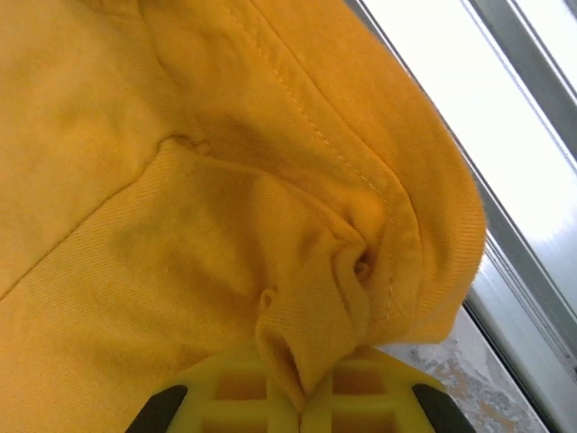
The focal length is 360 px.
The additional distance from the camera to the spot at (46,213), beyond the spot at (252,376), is 0.03 meters.
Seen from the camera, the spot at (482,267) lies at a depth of 0.09 meters.
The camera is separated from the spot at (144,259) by 0.09 meters.
